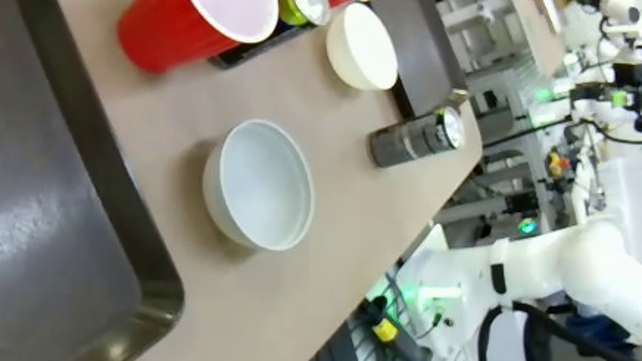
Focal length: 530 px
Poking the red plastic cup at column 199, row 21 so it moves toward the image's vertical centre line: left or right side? left
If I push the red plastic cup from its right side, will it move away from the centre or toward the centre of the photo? away from the centre
